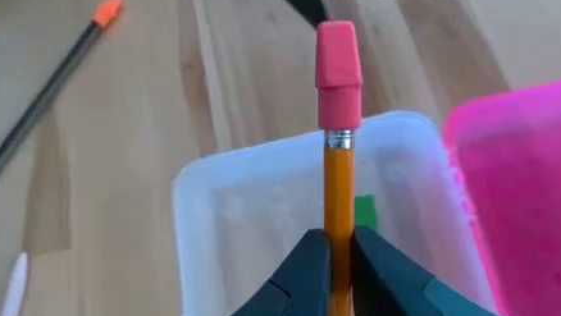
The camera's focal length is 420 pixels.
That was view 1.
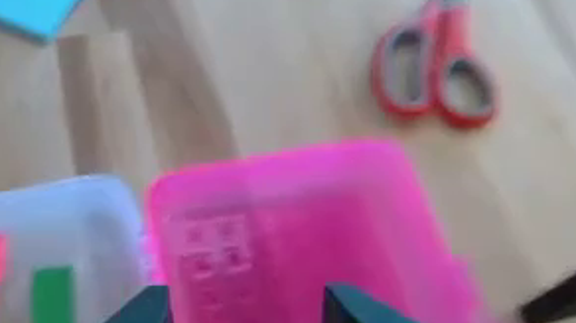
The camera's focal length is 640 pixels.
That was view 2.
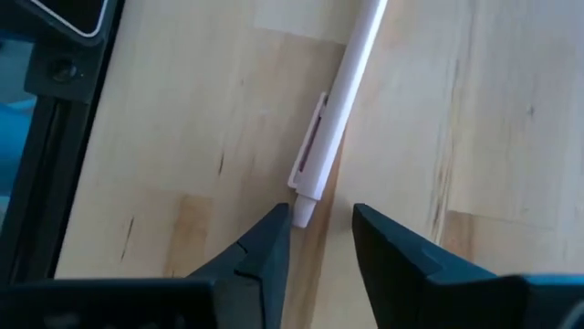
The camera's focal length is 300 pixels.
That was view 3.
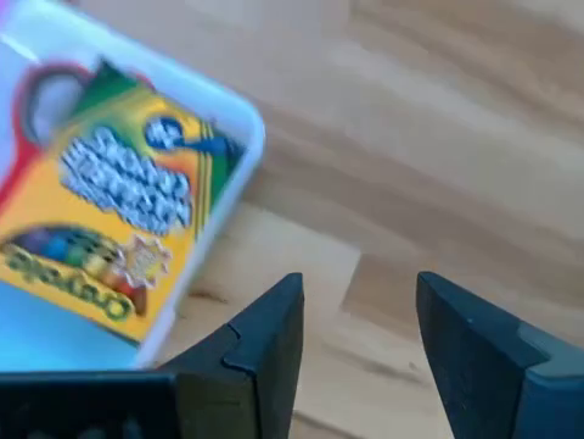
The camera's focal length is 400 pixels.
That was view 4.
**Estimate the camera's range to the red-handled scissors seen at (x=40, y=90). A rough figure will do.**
212 millimetres

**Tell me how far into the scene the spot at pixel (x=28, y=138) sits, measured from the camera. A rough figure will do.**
209 millimetres

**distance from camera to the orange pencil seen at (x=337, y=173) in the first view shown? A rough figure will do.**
98 millimetres

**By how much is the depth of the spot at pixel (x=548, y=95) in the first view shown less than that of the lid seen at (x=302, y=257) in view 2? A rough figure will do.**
104 millimetres

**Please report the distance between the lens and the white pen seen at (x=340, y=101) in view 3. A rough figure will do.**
111 millimetres

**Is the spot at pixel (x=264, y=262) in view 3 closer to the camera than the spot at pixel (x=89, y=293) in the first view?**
yes

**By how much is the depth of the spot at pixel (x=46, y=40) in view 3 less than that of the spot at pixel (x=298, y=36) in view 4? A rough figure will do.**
120 millimetres

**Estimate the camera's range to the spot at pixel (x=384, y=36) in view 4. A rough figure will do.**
214 millimetres

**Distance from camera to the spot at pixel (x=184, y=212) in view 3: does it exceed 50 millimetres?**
yes

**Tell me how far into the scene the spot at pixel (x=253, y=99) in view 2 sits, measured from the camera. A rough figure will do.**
372 millimetres

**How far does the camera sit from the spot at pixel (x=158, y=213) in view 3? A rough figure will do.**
106 millimetres

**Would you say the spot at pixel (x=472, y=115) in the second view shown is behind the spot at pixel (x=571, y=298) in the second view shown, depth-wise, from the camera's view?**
yes

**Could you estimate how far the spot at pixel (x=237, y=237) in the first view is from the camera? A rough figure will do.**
229 millimetres

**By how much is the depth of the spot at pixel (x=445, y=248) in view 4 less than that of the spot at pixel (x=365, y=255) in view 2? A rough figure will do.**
126 millimetres

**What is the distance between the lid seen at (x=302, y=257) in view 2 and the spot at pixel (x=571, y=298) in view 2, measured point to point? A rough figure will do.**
120 millimetres

